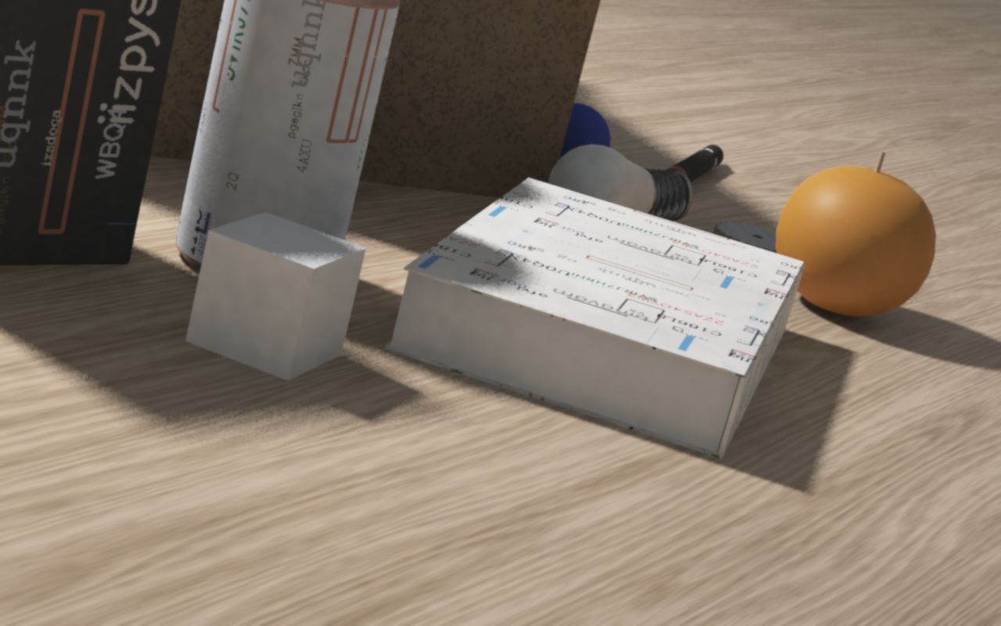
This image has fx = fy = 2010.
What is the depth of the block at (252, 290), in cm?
74.4
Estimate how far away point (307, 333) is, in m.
0.704
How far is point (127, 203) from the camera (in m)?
0.766
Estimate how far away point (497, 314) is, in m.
0.746
